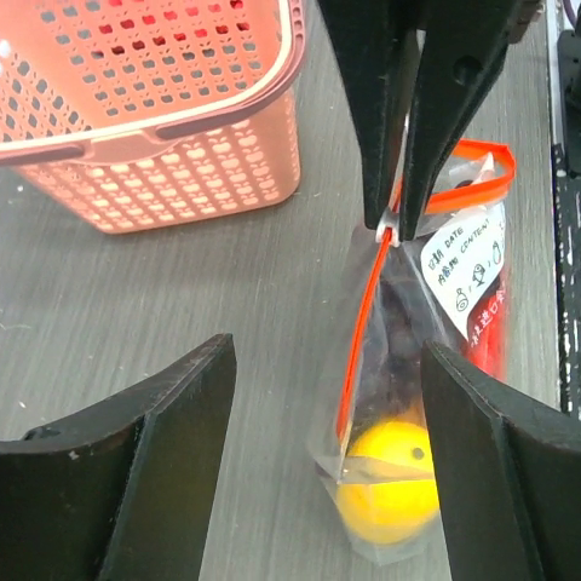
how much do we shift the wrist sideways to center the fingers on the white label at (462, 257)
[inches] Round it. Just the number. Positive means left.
-3
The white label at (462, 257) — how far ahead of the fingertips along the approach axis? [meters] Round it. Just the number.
0.09
